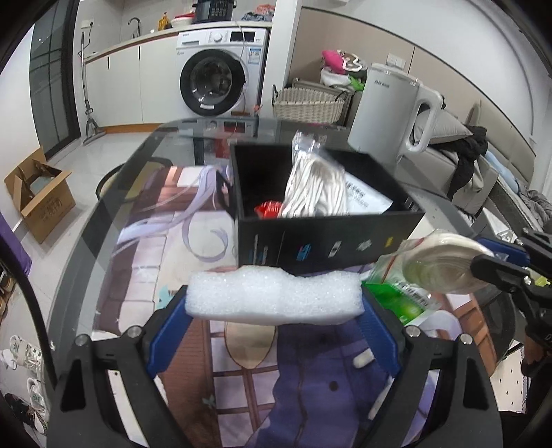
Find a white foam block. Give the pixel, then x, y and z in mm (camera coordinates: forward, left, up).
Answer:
[274, 298], at (94, 0, -32)

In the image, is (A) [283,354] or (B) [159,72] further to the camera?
(B) [159,72]

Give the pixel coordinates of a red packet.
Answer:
[269,209]

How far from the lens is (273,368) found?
0.130 meters

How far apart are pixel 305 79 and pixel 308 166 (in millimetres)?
1777

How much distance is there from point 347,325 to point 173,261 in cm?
16.9

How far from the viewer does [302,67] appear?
4.555 ft

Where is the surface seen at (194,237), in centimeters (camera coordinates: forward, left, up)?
(20.6, 8.2, -0.9)

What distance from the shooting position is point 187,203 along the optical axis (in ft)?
0.792

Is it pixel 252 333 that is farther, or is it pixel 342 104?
pixel 342 104

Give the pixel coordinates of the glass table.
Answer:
(114, 214)

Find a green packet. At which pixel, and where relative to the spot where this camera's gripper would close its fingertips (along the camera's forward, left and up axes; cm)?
(400, 302), offset (1.3, -10.3, -2.5)

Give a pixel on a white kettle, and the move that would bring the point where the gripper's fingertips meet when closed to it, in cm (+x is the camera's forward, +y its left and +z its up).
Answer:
(390,110), offset (22.4, -24.9, 29.0)

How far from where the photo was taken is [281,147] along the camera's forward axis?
21.2 cm

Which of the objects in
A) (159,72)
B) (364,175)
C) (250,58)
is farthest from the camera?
(159,72)

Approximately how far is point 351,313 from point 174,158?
1.165 ft

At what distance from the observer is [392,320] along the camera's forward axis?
3.02 inches

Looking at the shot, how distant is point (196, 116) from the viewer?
128.5 centimetres

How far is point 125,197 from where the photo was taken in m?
0.237

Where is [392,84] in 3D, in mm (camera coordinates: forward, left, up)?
(312, -244, 301)

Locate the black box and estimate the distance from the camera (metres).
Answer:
(328,241), 0.164 metres

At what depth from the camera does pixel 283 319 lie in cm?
9.5

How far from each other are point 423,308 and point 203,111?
4.843ft
